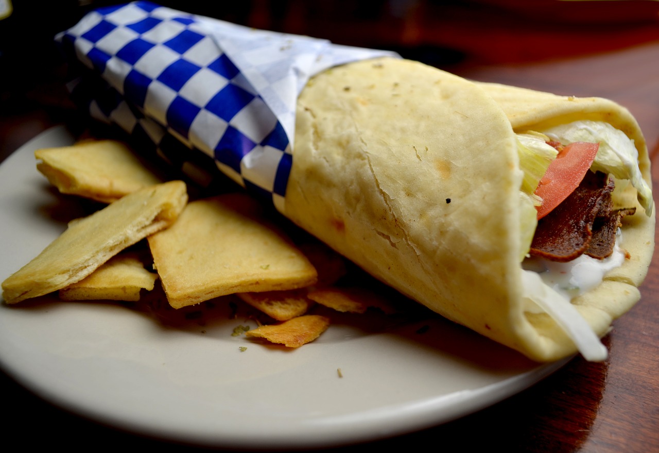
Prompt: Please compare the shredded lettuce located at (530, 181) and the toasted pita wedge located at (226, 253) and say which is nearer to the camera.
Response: the shredded lettuce

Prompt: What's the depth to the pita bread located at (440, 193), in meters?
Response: about 0.221 m

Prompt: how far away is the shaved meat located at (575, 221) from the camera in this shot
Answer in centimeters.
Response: about 22.5 cm

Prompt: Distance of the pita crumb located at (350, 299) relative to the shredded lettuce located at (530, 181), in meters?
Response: about 0.074 m

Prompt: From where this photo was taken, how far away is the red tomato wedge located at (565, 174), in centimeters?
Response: about 22.9 cm

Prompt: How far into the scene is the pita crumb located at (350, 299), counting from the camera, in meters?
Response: about 0.251 m

